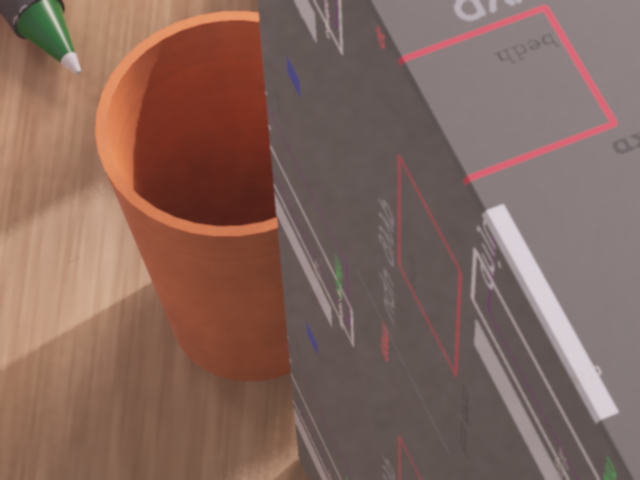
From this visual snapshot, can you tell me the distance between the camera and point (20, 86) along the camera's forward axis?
73.4 centimetres

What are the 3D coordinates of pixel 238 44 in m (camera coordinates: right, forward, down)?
(-0.023, 0.625, -0.055)

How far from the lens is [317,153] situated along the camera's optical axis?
18.46 inches

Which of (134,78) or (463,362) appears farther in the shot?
(134,78)

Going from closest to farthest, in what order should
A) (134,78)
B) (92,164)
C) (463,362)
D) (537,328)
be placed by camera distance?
(537,328) < (463,362) < (134,78) < (92,164)

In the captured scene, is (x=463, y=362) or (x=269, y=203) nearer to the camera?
(x=463, y=362)

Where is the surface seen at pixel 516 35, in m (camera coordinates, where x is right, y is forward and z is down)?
(0.033, 0.376, -0.034)

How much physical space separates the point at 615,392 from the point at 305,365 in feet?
0.82

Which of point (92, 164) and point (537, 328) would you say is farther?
point (92, 164)

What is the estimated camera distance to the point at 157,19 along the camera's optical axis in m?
0.75

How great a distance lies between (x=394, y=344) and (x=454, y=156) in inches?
4.17

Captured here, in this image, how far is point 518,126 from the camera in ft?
1.20

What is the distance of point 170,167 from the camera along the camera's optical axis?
0.65 meters

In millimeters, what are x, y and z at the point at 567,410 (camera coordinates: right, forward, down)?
(39, 352, 27)

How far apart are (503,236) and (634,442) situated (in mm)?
41

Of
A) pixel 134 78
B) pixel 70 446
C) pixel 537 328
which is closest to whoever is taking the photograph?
pixel 537 328

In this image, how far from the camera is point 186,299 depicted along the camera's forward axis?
0.63m

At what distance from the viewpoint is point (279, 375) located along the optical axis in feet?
2.21

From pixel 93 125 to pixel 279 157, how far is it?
22.2cm

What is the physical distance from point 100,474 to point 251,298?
0.267 ft

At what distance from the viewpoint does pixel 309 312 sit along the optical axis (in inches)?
21.66

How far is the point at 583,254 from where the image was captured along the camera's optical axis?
35.4 centimetres

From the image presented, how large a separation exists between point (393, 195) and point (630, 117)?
2.44 inches
